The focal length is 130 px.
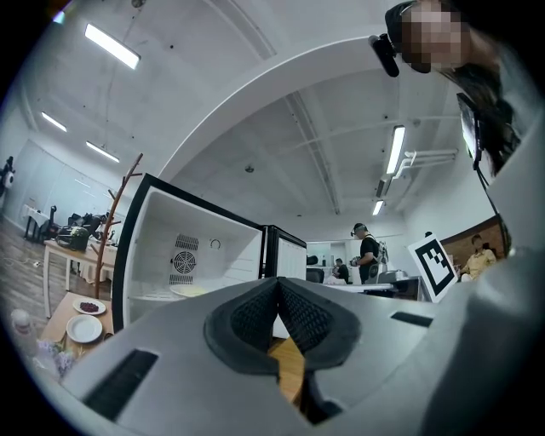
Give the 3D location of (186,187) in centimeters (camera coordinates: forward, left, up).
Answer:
(386.1, 297.7, 99.0)

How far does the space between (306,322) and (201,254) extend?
0.505m

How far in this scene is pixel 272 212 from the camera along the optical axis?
5461mm

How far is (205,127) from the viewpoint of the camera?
0.943 metres

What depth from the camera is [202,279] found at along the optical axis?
439mm

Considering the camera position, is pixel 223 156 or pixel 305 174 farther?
pixel 305 174

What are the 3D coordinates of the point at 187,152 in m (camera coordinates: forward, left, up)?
(1.208, 0.976, 0.735)

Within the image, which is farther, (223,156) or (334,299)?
(223,156)

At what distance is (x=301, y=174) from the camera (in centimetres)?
335.2

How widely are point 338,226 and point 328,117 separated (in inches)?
167.46

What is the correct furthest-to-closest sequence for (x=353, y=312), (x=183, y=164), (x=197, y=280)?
(x=183, y=164) > (x=197, y=280) > (x=353, y=312)

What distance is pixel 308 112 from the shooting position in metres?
1.803

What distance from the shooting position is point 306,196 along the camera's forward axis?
430.1cm

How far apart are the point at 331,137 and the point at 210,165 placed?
9.888ft

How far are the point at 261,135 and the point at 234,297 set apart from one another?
2893mm

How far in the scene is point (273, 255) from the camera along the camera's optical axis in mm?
438

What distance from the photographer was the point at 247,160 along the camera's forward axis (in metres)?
3.008
